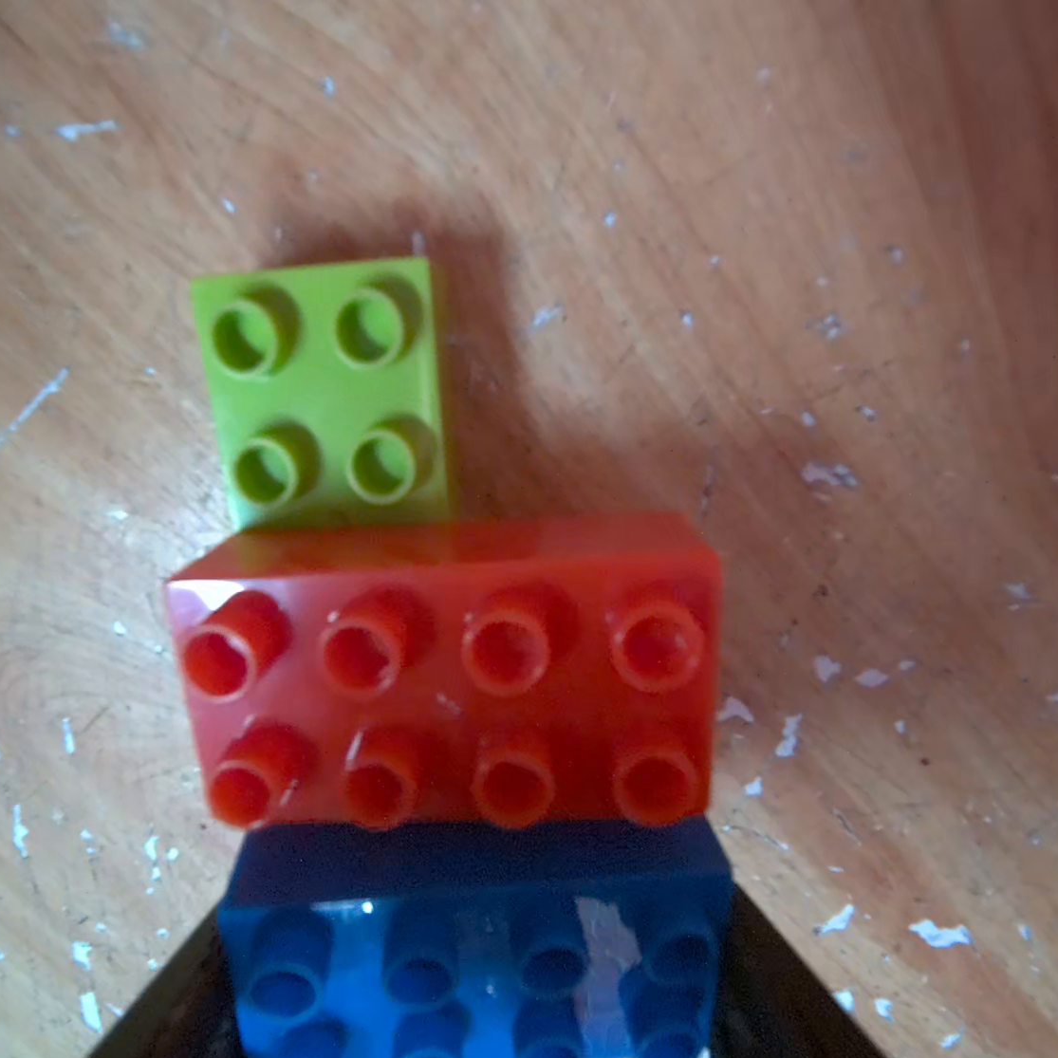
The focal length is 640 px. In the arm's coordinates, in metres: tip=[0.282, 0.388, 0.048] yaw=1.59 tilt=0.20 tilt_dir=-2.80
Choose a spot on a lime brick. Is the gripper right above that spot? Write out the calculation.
Lime brick: pixel (319, 342)
Going straight down, the gripper lands at: (501, 790)
Error right in the image ≈ -0.025 m
Error up in the image ≈ 0.076 m
Image right, in the arm's axes = (cos(yaw), sin(yaw)) = (cos(1.59), sin(1.59)) = (-0.019, 1.000)
Image up, in the arm's axes = (-sin(yaw), cos(yaw)) = (-1.000, -0.019)
Move = error right × image right + error up × image up = -0.025 × (-0.019, 1.000) + 0.076 × (-1.000, -0.019) = (-0.076, -0.026) m
Goal = tip + move = (0.282, 0.388) + (-0.076, -0.026) = (0.206, 0.362) m
Length of the move = √((-0.076)² + (-0.026)²) = 0.080 m
Lined up (within 0.02 m)? 0.080 ≥ 0.02, so no
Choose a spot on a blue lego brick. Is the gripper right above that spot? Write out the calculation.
Blue lego brick: pixel (439, 955)
Going straight down, the gripper lands at: (501, 790)
Error right in the image ≈ -0.006 m
Error up in the image ≈ 0.012 m (measured in the arm's xy plane; from this camera angle, the point appears below the landing spot)
Image right, in the arm's axes = (cos(yaw), sin(yaw)) = (cos(1.59), sin(1.59)) = (-0.019, 1.000)
Image up, in the arm's axes = (-sin(yaw), cos(yaw)) = (-1.000, -0.019)
Move = error right × image right + error up × image up = -0.006 × (-0.019, 1.000) + 0.012 × (-1.000, -0.019) = (-0.012, -0.006) m
Goal = tip + move = (0.282, 0.388) + (-0.012, -0.006) = (0.270, 0.382) m
Length of the move = √((-0.012)² + (-0.006)²) = 0.013 m
Lined up (within 0.02 m)? 0.013 < 0.02, so yes
